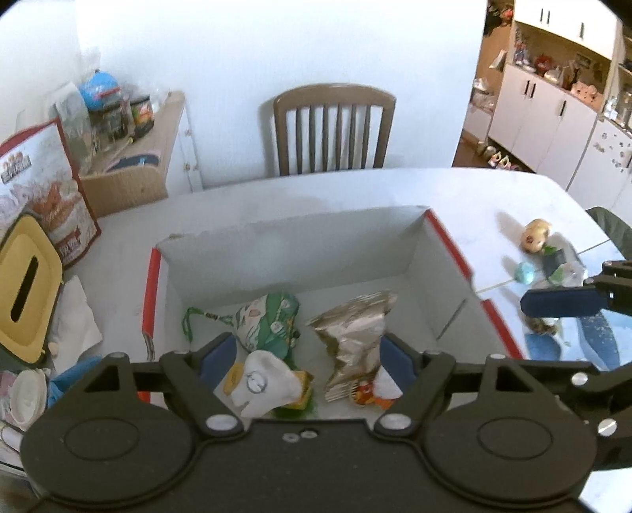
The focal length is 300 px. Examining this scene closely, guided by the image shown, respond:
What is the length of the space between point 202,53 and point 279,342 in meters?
0.986

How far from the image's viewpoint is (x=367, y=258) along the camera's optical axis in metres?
0.327

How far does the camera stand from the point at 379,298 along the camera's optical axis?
282 mm

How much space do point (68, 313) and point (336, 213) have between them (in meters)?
0.378

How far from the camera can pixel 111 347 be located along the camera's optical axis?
286mm

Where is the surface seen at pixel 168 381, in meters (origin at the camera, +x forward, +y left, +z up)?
(0.079, 0.044, -0.034)

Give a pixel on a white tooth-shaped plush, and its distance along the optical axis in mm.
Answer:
[261, 383], 216 mm

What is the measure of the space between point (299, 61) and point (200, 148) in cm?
49.7

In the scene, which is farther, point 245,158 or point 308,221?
point 245,158

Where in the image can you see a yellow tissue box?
(28,288)

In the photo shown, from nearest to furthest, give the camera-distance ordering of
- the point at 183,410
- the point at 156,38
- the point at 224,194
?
the point at 183,410 < the point at 224,194 < the point at 156,38

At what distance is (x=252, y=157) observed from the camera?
3.659 ft

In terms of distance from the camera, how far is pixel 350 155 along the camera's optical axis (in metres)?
1.104

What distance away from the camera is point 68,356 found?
0.265m

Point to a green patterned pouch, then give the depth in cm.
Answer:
(269, 324), 27.2 cm

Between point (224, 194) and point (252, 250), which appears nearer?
point (252, 250)

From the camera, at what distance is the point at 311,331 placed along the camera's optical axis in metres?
0.312

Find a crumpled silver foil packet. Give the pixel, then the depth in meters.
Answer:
(352,336), 0.259 meters

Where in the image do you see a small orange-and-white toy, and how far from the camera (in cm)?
(379, 389), 24.4 cm

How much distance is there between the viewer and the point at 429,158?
1360mm

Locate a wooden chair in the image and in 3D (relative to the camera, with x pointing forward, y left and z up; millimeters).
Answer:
[334,95], at (900, -85, 608)

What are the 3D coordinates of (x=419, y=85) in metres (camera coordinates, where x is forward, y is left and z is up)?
(1.036, -0.475, 0.803)

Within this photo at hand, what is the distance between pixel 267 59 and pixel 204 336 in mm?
966
